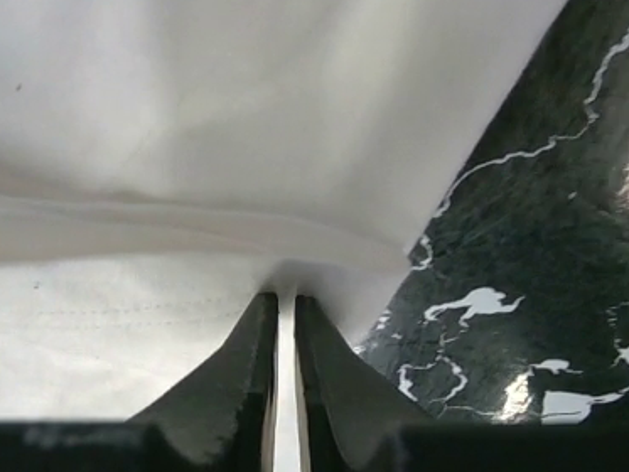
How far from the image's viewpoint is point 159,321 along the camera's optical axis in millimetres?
157

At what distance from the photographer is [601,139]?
0.13 meters

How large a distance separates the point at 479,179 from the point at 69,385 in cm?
12.5

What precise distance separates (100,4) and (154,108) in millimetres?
22

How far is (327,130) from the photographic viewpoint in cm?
12.8

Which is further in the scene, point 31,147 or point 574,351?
point 574,351

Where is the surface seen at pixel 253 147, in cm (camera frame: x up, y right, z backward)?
(1.8, -1.2, -13.1)

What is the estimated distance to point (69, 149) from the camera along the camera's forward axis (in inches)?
5.33

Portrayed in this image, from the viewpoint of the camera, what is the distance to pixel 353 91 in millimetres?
123

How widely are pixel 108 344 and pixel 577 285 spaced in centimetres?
11.6

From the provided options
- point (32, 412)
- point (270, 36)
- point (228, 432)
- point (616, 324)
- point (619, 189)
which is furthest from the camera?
point (32, 412)

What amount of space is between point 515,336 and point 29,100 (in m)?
0.13

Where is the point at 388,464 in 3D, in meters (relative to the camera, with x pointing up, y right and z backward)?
(-0.014, 0.005, -0.041)

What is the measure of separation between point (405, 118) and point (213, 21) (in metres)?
0.04

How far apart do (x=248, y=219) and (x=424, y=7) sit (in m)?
0.06

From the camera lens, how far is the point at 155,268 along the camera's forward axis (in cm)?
14.6

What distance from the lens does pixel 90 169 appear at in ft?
0.45

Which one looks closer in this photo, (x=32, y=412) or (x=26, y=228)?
(x=26, y=228)

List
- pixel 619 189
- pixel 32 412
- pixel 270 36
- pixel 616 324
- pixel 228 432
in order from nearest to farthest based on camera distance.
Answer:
1. pixel 228 432
2. pixel 270 36
3. pixel 619 189
4. pixel 616 324
5. pixel 32 412

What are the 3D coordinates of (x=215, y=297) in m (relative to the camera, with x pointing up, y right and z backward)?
(-0.014, -0.023, -0.150)

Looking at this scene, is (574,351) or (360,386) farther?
(574,351)

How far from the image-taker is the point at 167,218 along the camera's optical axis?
0.463 feet

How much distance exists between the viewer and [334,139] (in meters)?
0.13
